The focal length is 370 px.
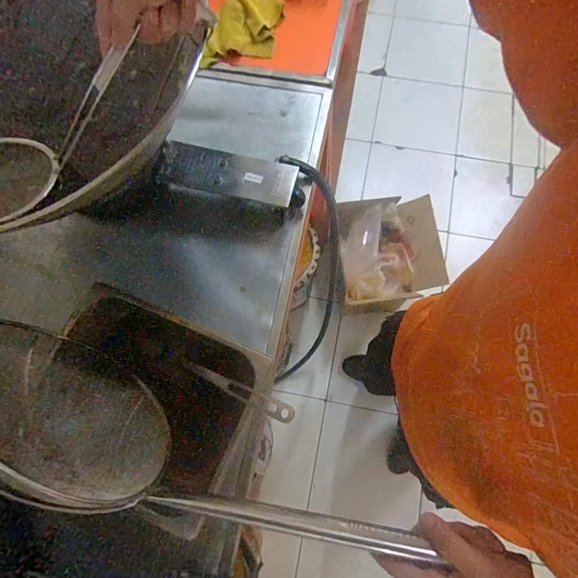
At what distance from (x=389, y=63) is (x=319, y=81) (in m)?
1.48

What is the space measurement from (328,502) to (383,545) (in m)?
1.09

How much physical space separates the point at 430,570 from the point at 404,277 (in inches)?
43.36

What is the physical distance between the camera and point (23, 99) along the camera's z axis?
621 millimetres

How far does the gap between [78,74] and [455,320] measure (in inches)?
28.20

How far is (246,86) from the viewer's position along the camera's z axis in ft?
2.71

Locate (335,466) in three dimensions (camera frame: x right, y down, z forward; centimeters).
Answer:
(17.9, 66.5, 135.4)

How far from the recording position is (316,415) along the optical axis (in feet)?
4.72

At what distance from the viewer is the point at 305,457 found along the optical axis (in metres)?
1.38

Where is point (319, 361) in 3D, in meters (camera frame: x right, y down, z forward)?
(0.129, 0.295, 1.482)

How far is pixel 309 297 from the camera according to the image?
1.47m

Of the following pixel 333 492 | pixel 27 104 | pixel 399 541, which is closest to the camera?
pixel 399 541

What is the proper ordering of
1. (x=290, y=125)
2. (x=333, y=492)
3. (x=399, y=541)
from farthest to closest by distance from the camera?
(x=333, y=492) → (x=290, y=125) → (x=399, y=541)

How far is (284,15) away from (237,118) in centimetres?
30.9

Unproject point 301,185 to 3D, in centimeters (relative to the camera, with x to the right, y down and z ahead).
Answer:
(2.9, -20.8, 74.6)

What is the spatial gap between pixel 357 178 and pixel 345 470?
141.7 cm

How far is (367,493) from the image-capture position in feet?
4.28

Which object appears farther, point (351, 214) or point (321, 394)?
point (321, 394)

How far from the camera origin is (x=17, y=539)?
0.57 meters

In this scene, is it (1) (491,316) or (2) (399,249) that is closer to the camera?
(1) (491,316)

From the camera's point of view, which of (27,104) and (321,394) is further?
(321,394)

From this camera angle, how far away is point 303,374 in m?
1.48

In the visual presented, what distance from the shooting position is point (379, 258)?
132.3 cm
